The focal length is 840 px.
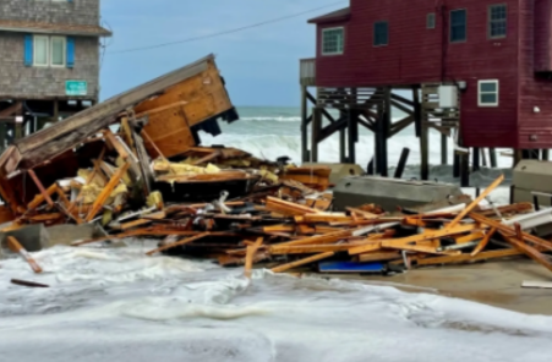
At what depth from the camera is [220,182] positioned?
51.6 ft

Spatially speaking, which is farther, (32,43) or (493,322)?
(32,43)

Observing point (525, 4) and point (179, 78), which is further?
point (525, 4)

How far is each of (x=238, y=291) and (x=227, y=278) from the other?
0.74 metres

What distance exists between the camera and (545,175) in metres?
16.3

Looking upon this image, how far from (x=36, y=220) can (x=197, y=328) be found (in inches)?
311

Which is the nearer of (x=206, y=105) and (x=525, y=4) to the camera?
(x=206, y=105)

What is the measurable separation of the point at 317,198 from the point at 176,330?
845 centimetres

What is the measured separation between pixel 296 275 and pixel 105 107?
351 inches

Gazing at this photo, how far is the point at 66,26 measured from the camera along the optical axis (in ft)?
102

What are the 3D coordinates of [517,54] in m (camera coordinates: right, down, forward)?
(7.60, -4.00, 26.63)

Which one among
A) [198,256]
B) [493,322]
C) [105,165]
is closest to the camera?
[493,322]

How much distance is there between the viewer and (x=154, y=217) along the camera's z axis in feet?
45.6

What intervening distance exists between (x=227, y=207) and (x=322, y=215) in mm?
2053

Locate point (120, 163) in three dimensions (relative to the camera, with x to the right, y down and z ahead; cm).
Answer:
(-294, -33, 1568)

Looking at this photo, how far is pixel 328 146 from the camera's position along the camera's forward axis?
55.0 meters

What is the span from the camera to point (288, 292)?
31.3ft

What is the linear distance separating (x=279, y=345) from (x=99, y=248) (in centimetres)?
633

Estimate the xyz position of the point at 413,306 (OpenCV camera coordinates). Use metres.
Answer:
(1.41, 1.29, 8.74)

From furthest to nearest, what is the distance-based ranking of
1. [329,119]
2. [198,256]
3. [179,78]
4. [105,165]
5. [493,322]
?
[329,119]
[179,78]
[105,165]
[198,256]
[493,322]

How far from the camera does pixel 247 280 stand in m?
10.2

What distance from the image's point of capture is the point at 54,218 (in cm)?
1498

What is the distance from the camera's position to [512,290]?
30.9 feet
